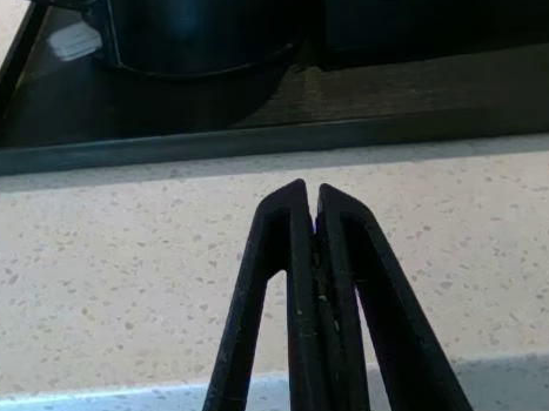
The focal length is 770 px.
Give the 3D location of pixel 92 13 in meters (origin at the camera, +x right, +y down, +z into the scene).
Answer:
(-0.101, -0.106, 0.427)

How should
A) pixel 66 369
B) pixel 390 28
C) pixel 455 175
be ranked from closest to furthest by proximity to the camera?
pixel 66 369 → pixel 455 175 → pixel 390 28

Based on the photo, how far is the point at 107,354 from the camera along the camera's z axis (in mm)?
294

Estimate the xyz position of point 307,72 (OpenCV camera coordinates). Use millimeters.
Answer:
(18, -75, 439)

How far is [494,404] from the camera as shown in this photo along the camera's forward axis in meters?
0.29

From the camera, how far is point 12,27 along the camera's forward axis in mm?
515

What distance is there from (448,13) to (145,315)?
0.829 feet

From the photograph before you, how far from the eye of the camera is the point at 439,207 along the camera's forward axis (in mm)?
344

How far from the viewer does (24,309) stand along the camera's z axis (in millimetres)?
315

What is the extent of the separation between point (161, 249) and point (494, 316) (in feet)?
0.47

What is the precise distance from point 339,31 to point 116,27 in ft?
0.41

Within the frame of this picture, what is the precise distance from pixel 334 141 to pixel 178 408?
156 mm

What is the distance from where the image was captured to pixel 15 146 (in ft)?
1.32

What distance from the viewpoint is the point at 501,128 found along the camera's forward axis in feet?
1.23

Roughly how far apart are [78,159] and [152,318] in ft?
0.37

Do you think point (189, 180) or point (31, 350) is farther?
point (189, 180)

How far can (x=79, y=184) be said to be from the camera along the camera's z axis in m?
0.38

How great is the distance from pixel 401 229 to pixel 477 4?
17.2 centimetres

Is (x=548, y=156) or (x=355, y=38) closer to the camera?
(x=548, y=156)

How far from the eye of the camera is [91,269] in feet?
1.08

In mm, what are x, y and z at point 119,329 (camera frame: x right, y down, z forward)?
(-63, 50, 303)

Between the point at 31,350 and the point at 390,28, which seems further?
the point at 390,28

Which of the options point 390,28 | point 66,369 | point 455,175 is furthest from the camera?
point 390,28
